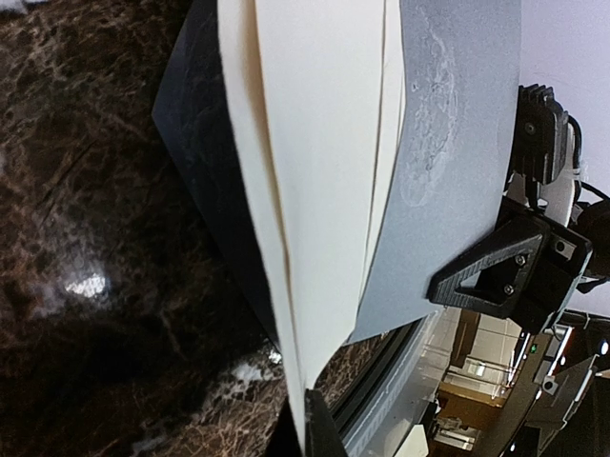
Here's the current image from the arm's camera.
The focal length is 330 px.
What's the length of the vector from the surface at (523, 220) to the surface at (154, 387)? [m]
Approximately 0.201 m.
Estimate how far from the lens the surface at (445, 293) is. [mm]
Approximately 155 mm.
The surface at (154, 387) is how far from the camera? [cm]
Approximately 7.7 cm.
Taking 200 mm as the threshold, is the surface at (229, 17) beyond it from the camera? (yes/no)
No.
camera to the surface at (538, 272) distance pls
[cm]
Approximately 16.9 cm.
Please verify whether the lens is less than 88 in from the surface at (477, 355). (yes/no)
No.
